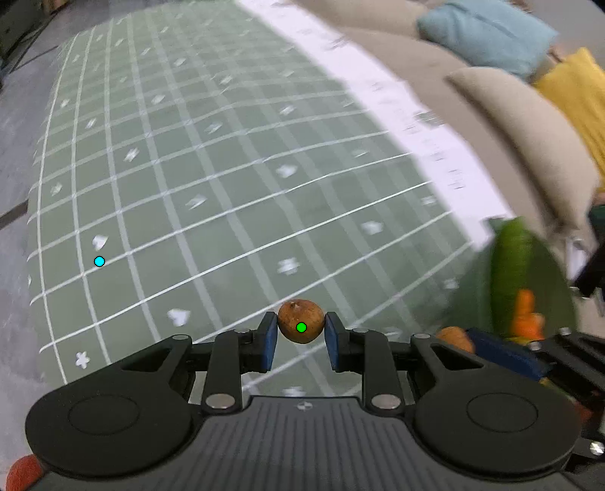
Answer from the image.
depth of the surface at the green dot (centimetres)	14.2
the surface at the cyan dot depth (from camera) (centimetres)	20.1
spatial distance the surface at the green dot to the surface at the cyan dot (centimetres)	19.1
